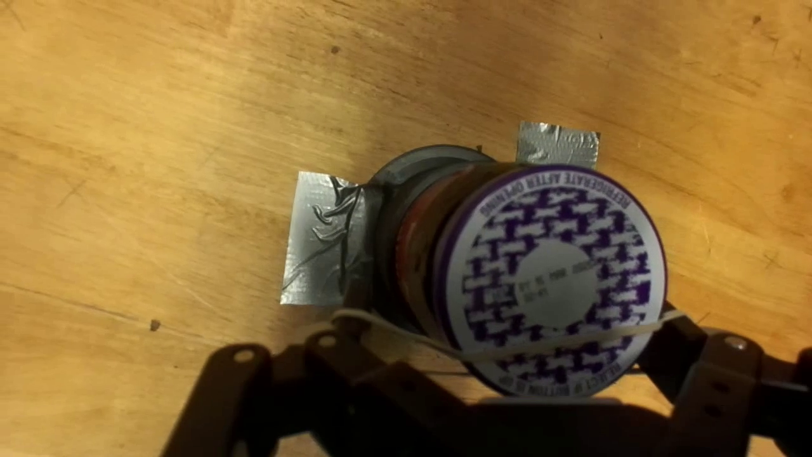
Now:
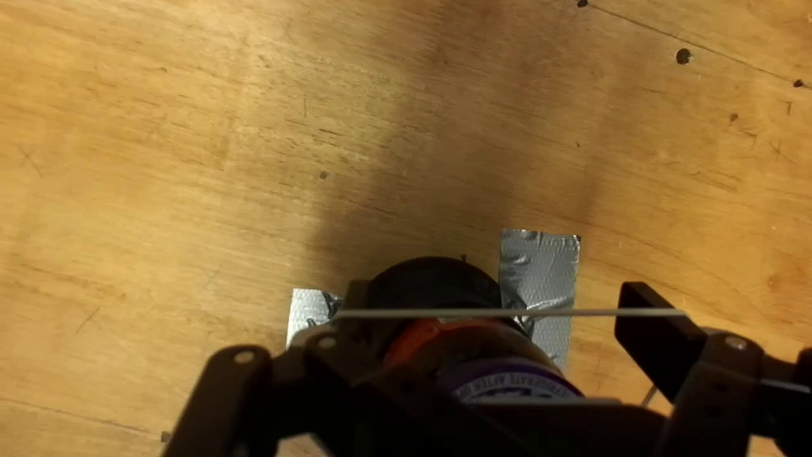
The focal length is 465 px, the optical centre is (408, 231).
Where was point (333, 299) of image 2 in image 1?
[342, 186]
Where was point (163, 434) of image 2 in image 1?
[153, 322]
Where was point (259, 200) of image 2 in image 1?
[265, 73]
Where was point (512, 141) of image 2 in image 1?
[534, 28]
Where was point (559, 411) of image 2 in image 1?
on the gripper
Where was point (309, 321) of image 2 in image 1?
[315, 208]
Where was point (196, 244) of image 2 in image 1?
[195, 116]
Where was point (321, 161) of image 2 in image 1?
[333, 35]
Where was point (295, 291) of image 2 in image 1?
[301, 174]
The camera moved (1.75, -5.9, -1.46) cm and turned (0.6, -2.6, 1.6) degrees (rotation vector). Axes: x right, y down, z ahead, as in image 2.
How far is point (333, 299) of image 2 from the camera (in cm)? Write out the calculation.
In image 1: (342, 186)
Lens distortion: small
With the camera's turn undone = (342, 186) rotated by (-0.6, 2.6, -1.6) degrees = (362, 193)
Shift in y = 193 − 299 = -106 px
Pixels from centre = 193 − 231 = -38 px
Depth = (focal length × move down − pixels from centre × move ahead) / shift = (465 × (-5.9) − (-38) × (-1.46)) / (-106) = (-2743.5 − 55.48) / (-106) = -2798.98 / (-106) = 26.4 cm
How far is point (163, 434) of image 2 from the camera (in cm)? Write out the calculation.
In image 1: (153, 322)
Lens distortion: small
With the camera's turn undone = (153, 322) rotated by (-0.6, 2.6, -1.6) degrees = (182, 332)
Shift in y = 332 − 434 = -102 px
Pixels from centre = 332 − 231 = 101 px
Depth = (focal length × move down − pixels from centre × move ahead) / shift = (465 × (-5.9) − 101 × (-1.46)) / (-102) = (-2743.5 − (-147.46)) / (-102) = -2596.04 / (-102) = 25.5 cm
